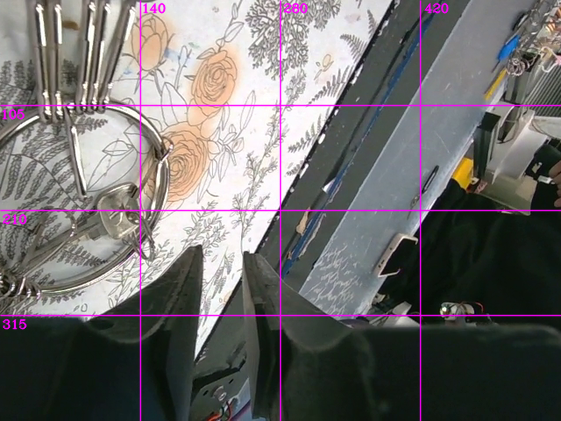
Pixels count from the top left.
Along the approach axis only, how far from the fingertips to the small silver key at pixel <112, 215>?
Approx. 0.9 inches

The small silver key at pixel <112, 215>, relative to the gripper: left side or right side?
Left

